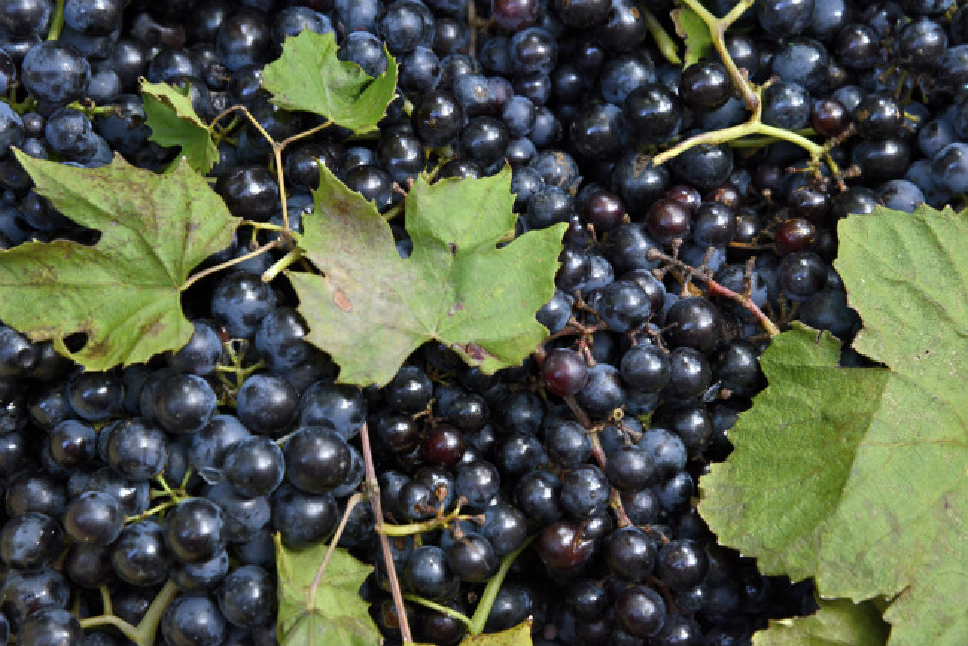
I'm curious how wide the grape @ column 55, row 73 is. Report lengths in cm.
1.5 cm.
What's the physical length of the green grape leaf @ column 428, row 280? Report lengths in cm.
6.0 cm.
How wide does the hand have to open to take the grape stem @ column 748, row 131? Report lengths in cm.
4.3 cm.
